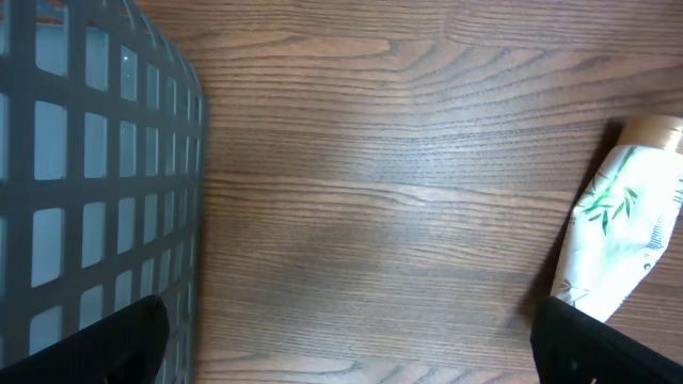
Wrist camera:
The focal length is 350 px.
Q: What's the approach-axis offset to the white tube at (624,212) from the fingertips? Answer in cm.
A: 16
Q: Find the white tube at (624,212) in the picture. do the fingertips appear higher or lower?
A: lower
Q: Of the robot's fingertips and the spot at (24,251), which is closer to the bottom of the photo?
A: the robot's fingertips
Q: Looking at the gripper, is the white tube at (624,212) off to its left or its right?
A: right
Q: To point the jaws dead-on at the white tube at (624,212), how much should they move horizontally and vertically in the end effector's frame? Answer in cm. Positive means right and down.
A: [22, 6]
